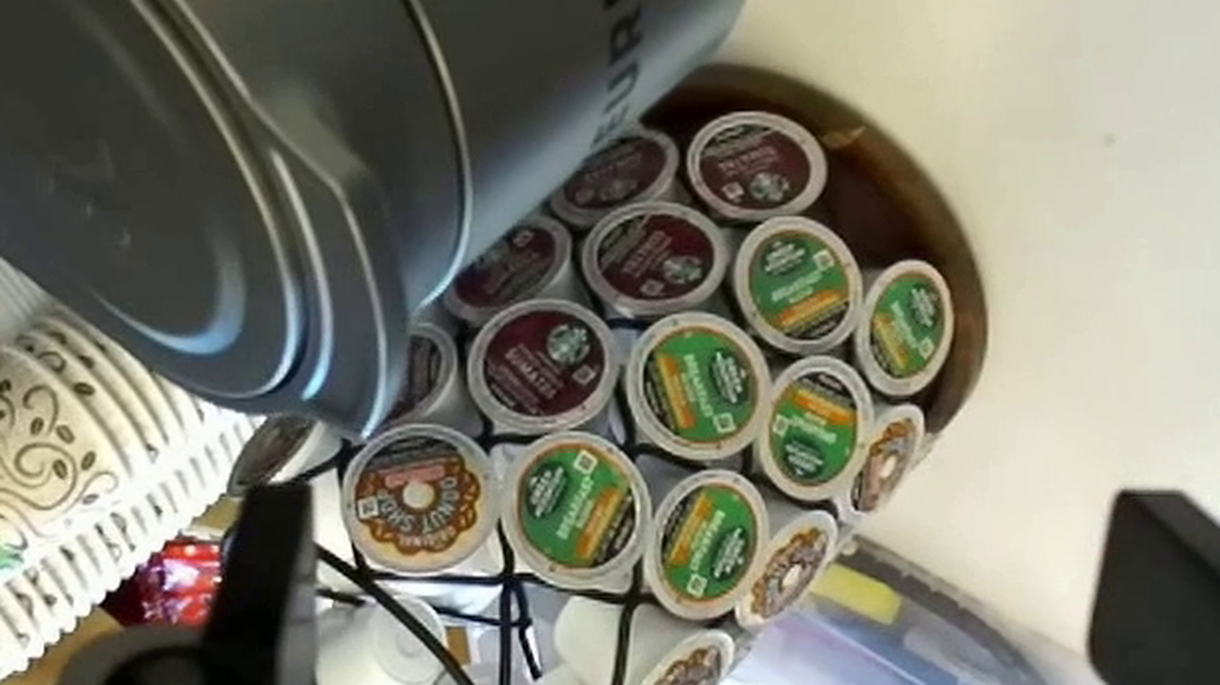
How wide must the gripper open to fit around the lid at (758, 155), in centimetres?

Something like 5.2 centimetres.

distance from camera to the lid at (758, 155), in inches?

Its depth is about 21.5 inches.

